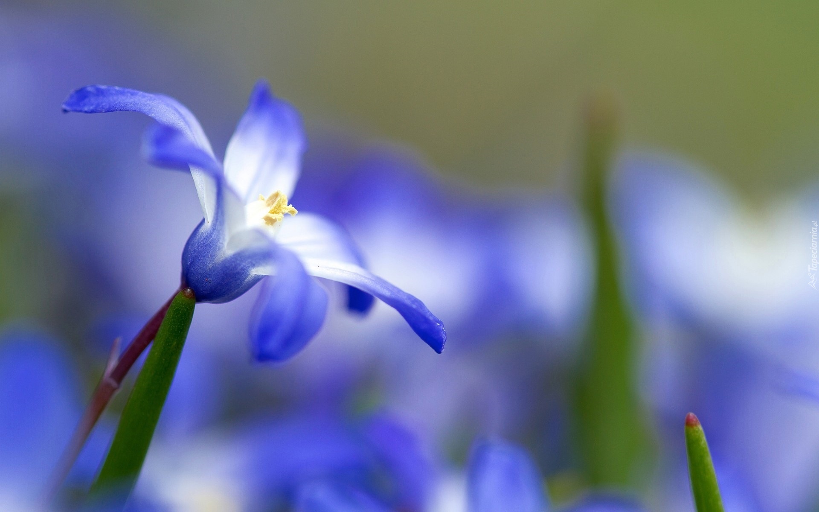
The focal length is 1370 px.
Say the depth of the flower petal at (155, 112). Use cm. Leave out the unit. 11.1
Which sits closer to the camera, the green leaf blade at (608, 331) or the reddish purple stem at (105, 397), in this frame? reddish purple stem
